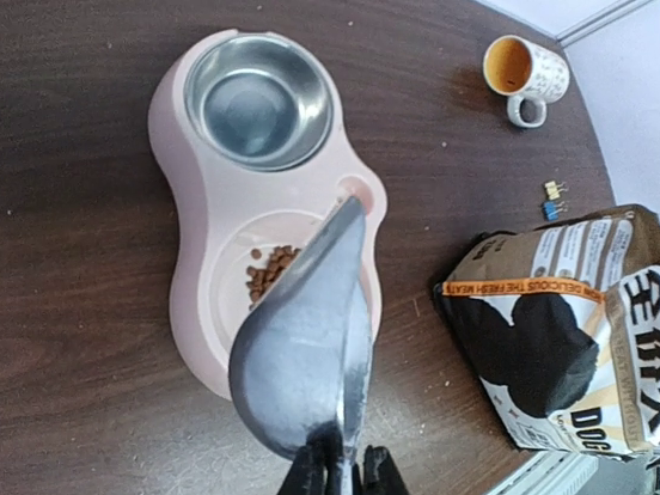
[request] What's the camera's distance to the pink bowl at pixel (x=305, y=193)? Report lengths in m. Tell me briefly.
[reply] 0.289 metres or so.
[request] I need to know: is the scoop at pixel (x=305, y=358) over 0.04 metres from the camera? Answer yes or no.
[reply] yes
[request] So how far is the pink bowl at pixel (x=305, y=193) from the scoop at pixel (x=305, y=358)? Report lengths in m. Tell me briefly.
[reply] Close to 0.206 metres.
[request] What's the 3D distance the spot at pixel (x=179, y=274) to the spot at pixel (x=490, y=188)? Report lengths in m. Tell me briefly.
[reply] That's roughly 0.380 metres.
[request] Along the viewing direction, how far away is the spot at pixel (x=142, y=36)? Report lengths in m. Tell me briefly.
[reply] About 0.300 metres.
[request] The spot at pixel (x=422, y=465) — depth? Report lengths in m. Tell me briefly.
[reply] Approximately 0.353 metres.
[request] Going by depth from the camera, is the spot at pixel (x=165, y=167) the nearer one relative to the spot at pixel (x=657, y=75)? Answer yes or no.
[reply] yes
